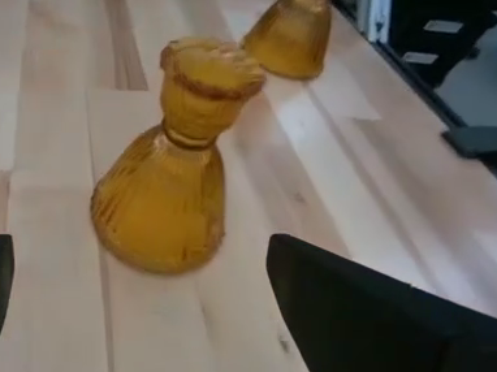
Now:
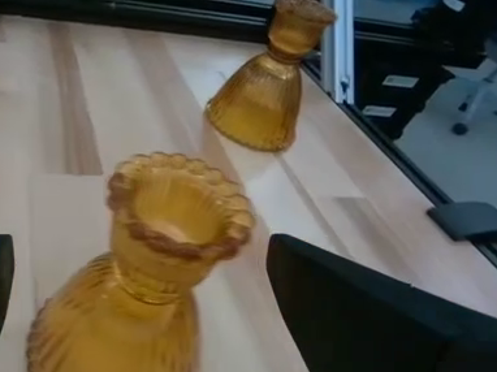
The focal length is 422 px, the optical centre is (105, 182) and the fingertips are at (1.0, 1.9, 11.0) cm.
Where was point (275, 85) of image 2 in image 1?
[305, 18]
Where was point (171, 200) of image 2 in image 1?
[207, 69]
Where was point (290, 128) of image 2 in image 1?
[319, 59]
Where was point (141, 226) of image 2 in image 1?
[184, 77]
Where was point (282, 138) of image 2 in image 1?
[311, 68]
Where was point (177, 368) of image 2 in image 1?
[206, 211]
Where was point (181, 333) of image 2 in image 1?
[210, 181]
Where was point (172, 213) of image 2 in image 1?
[206, 78]
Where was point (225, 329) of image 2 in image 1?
[247, 206]
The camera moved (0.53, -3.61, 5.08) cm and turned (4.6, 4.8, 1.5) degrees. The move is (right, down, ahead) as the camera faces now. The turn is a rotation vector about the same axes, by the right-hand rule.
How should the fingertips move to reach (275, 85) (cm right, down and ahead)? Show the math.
Same point in image 1: (305, 18)
Lens distortion: small
With the camera's turn undone = (305, 18) rotated by (-4.6, -4.8, -1.5) degrees = (255, 56)
Shift in y = 56 - 85 = -29 px
Pixels from centre = 56 - 182 = -126 px
Depth = (focal length * move down - pixels from centre * move ahead) / shift = (422 * (-3.61) - (-126) * 5.08) / (-29) = (-1523.42 - (-640.08)) / (-29) = -883.34 / (-29) = 30.5 cm
Right of the camera ≈ 12.4 cm
Down from the camera ≈ -7.1 cm
Offset = (right, down, depth) - fingertips = (12.4, -7.1, 30.5) - (1.0, 1.9, 11.0) = (11.4, -9.0, 19.5) cm
Between the fingers? no
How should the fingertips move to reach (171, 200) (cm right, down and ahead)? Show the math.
Same point in image 1: (207, 69)
Lens distortion: small
With the camera's turn undone = (207, 69) rotated by (-4.6, -4.8, -1.5) degrees = (166, 104)
Shift in y = 104 - 200 = -96 px
Pixels from centre = 104 - 182 = -78 px
Depth = (focal length * move down - pixels from centre * move ahead) / shift = (422 * (-3.61) - (-78) * 5.08) / (-96) = (-1523.42 - (-396.24)) / (-96) = -1127.18 / (-96) = 11.7 cm
Right of the camera = (x - centre x) * depth / focal length = (171 - 105) * 11.7 / 422 = 1.8 cm
Down from the camera = (y - centre y) * depth / focal length = (200 - 182) * 11.7 / 422 = 0.5 cm
Offset = (right, down, depth) - fingertips = (1.8, 0.5, 11.7) - (1.0, 1.9, 11.0) = (0.8, -1.4, 0.7) cm
Between the fingers? maybe
